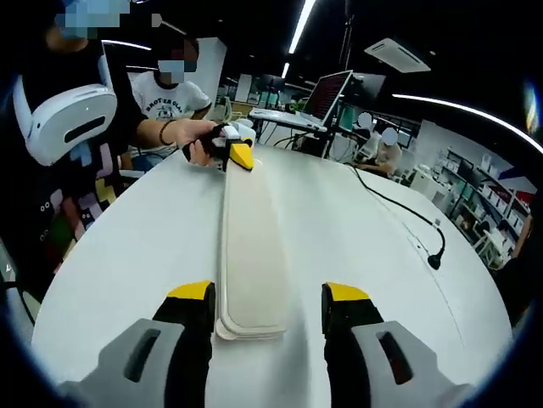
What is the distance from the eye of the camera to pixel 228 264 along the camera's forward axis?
0.120 m

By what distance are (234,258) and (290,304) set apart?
0.262 ft

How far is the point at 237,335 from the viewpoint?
0.279 ft

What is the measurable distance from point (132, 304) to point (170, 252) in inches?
2.99

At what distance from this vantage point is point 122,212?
0.197 metres

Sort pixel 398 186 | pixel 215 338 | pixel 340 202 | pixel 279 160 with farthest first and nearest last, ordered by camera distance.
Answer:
pixel 398 186 > pixel 279 160 > pixel 340 202 > pixel 215 338

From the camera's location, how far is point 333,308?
77 millimetres

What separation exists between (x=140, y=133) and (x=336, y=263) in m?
0.537

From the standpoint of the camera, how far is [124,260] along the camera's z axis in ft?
0.461

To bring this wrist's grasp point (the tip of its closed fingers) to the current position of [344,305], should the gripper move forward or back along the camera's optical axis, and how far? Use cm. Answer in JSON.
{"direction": "back", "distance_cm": 5.0}

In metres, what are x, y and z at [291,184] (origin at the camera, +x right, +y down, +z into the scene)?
(0.048, -0.041, 0.387)

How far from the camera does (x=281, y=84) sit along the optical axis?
11.671 ft

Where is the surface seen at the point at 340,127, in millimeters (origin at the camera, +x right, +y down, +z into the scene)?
(735, -779, 1624)

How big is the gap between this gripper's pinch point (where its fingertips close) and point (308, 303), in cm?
6.1

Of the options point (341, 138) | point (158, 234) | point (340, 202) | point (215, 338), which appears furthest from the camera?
point (341, 138)

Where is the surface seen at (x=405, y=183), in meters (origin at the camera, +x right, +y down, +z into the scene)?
(2.515, -0.378, 2.581)

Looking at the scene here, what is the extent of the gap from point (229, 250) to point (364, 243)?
0.766 feet

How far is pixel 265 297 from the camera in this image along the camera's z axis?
10.5cm

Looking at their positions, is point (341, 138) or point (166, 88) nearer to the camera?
point (166, 88)

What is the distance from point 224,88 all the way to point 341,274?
568.0 centimetres

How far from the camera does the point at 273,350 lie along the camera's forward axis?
11.2 centimetres

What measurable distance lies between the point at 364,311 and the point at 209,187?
29.6 cm

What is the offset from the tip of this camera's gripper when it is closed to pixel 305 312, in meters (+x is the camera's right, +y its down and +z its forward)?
(0.024, 0.050, 0.021)

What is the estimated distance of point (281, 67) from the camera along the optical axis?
410.9cm

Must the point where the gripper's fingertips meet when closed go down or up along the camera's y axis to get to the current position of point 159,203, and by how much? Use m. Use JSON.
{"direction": "up", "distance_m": 0.056}

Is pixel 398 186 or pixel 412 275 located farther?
pixel 398 186

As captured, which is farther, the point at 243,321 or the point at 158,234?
the point at 158,234
